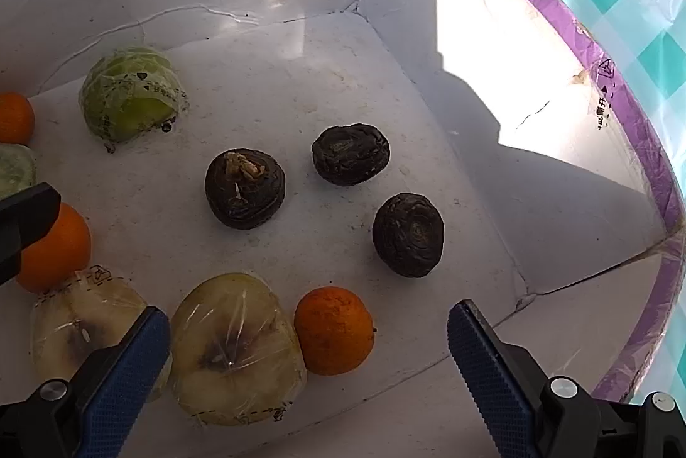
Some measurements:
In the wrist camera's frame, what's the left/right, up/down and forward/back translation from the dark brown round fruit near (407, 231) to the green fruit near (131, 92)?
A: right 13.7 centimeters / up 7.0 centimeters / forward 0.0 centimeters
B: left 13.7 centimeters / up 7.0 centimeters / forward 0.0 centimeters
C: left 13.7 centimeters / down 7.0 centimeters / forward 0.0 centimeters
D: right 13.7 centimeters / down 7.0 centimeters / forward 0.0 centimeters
B

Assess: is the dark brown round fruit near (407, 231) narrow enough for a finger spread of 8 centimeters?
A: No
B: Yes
B

